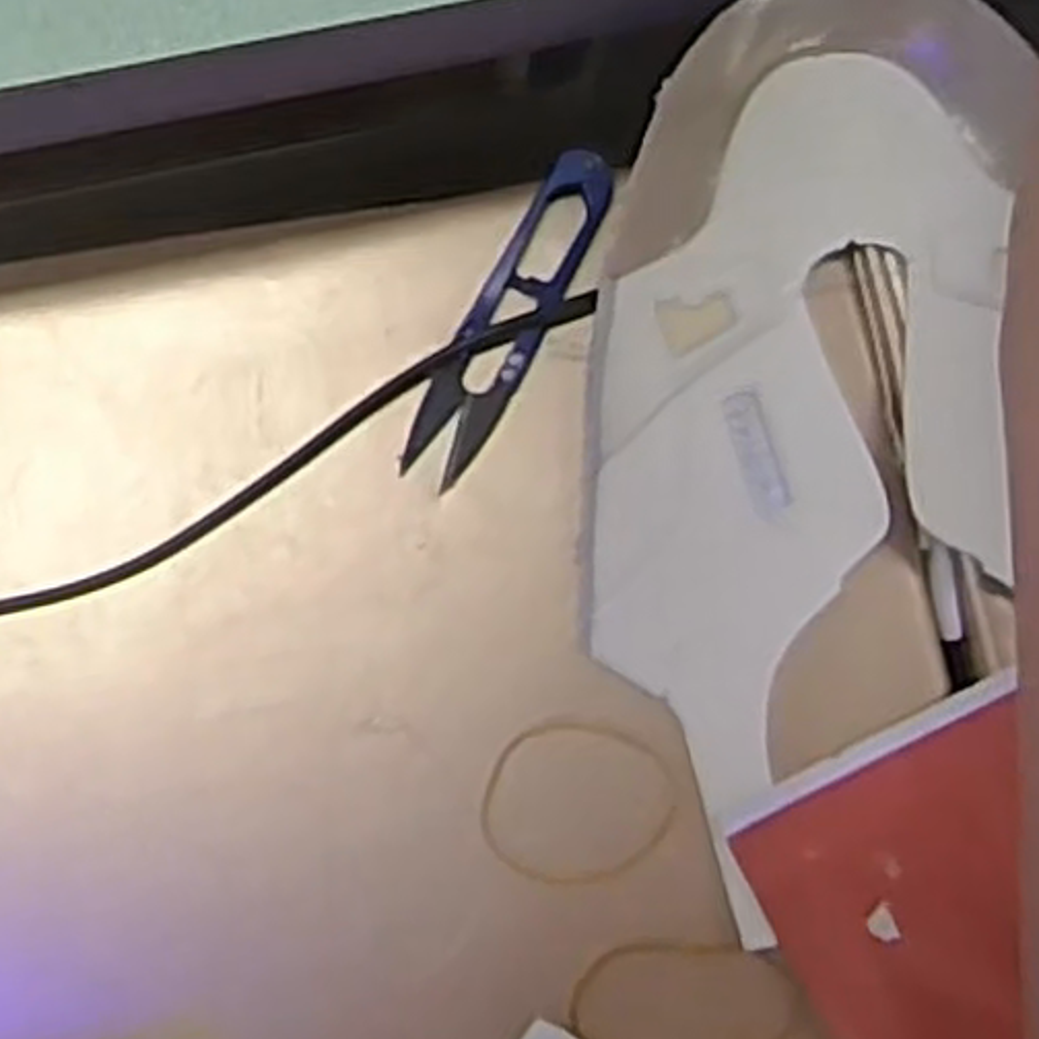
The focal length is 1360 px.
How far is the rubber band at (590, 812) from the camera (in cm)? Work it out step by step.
Edges: (480, 801), (677, 802)
True span ≈ 5.4 cm
Span in the image = √((677 − 480)² + (802 − 801)²) = 197 px
Distance = focal length × true span ÷ span in the image = 1360 × 5.4 ÷ 197 = 37.3 cm
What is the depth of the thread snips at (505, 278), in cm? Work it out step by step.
Edges: (582, 149), (407, 472)
True span ≈ 10.4 cm
Span in the image = √((582 − 407)² + (472 − 149)²) = 367 px
Distance = focal length × true span ÷ span in the image = 1360 × 10.4 ÷ 367 = 38.5 cm
